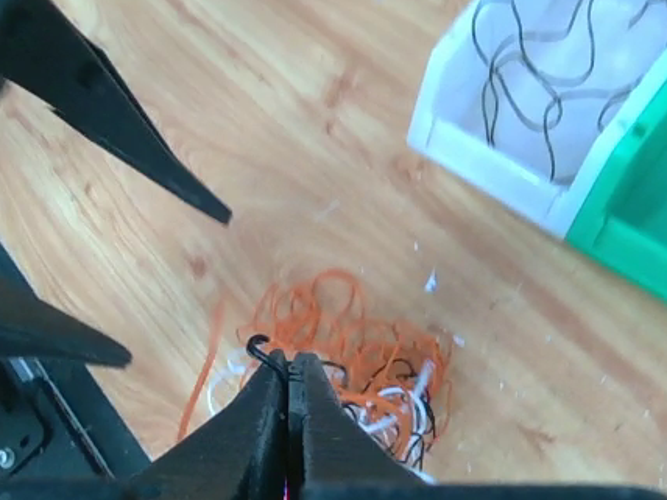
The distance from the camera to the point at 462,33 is 41 cm.
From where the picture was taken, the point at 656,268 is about 37 cm away.
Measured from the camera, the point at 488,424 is 41 cm away.
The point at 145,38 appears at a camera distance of 58 cm.
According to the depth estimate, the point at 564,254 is 43 cm from the camera.
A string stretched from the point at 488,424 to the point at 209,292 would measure 22 cm.
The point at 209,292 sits 49 cm from the camera.
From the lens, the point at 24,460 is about 48 cm away.
